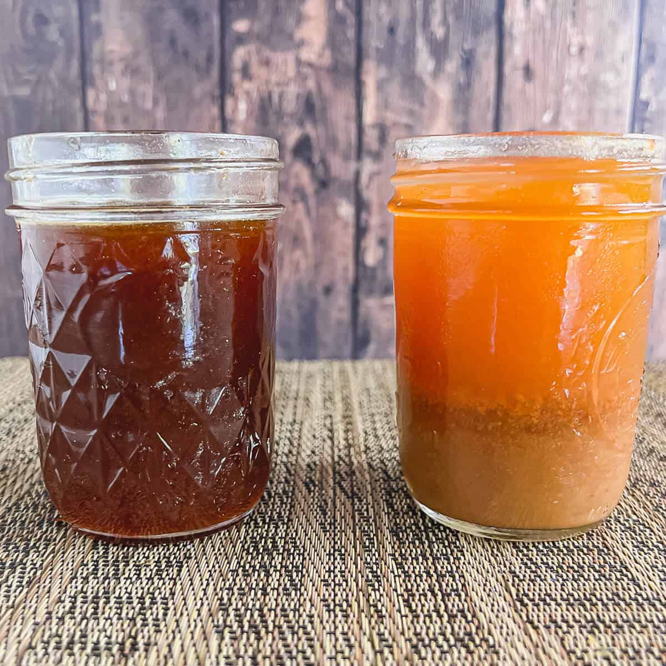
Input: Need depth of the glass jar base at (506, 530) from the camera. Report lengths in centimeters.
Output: approx. 26.9 centimeters
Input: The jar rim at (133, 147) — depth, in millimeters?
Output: approx. 248 millimeters
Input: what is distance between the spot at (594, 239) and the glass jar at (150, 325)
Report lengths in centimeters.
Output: approx. 10.8 centimeters
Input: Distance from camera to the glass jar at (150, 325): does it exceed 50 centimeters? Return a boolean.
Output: false
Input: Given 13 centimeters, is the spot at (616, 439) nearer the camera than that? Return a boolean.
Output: false
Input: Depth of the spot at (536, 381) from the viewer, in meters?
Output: approx. 0.261 meters
